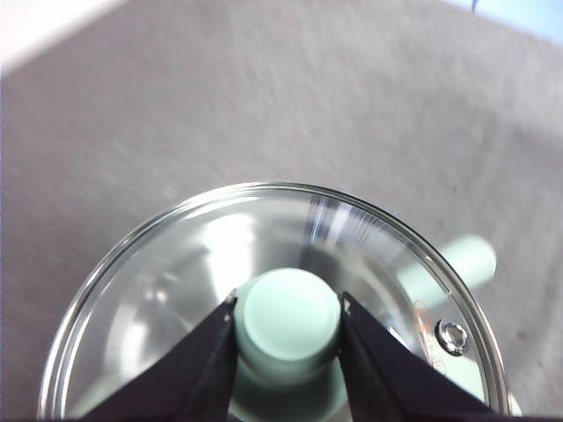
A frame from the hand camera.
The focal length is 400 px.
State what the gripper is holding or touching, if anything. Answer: The gripper's dark fingers are on either side of the mint-green knob of a glass lid, appearing to grip it.
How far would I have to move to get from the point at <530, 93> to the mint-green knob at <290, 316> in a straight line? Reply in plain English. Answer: About 58.2 centimeters, straight-line.
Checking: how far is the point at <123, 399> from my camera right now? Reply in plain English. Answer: That's 7.2 centimeters.
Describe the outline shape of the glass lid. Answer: The glass lid is round.
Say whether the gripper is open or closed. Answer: Closed around an object
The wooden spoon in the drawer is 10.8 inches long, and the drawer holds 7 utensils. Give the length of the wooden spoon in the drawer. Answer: The wooden spoon is 10.8 inches long.
